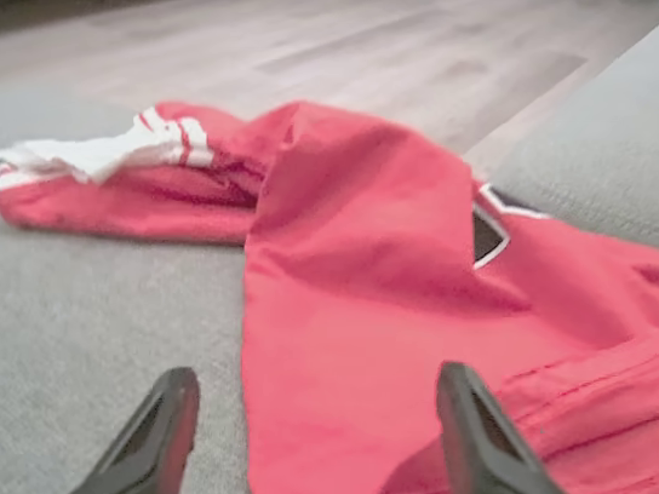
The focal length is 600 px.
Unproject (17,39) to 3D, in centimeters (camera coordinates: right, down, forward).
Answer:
(-95.6, -63.2, 189.4)

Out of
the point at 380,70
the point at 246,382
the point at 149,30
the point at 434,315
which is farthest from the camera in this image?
the point at 149,30

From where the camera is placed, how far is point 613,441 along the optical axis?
179mm

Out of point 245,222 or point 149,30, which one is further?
point 149,30

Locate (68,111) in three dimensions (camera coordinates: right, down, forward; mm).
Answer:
(-189, -97, 443)

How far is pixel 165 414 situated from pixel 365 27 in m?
2.313

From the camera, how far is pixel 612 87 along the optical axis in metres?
0.655

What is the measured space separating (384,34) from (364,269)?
6.823 feet

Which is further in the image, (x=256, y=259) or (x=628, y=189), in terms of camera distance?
(x=628, y=189)

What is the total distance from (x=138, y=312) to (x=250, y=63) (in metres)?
1.700

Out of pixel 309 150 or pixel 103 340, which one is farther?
pixel 309 150

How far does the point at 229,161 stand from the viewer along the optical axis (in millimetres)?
286

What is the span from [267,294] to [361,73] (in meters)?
1.669

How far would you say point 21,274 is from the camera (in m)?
0.250

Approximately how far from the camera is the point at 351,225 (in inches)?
10.01

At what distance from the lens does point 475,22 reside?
2.423 m

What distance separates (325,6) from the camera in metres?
2.481

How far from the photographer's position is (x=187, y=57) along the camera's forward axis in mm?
1836

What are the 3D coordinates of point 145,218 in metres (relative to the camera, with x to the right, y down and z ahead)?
(-0.086, -0.013, 0.281)

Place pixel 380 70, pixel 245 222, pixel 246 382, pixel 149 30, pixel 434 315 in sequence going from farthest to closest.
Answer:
pixel 149 30 → pixel 380 70 → pixel 245 222 → pixel 434 315 → pixel 246 382

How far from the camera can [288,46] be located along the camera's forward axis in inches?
78.25

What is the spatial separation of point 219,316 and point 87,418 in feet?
0.217

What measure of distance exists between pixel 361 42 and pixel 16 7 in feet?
4.054
